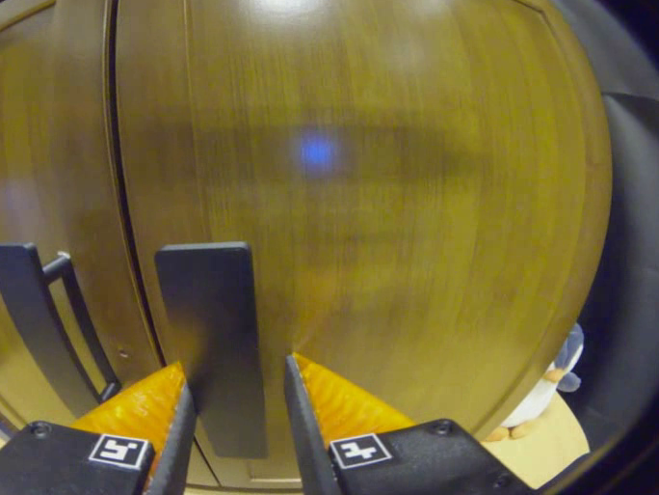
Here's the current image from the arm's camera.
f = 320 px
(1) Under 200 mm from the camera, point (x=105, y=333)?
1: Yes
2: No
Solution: 1
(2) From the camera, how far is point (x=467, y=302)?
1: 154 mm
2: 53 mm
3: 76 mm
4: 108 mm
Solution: 1
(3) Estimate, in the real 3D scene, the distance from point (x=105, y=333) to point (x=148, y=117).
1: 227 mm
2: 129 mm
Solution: 2
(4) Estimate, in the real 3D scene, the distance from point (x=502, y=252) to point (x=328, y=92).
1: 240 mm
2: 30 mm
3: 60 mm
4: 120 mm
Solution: 4
